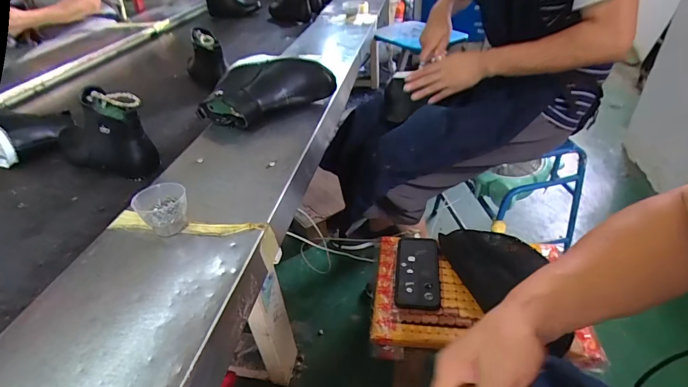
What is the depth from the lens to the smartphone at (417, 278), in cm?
72.4
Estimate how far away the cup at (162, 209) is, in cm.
50.3
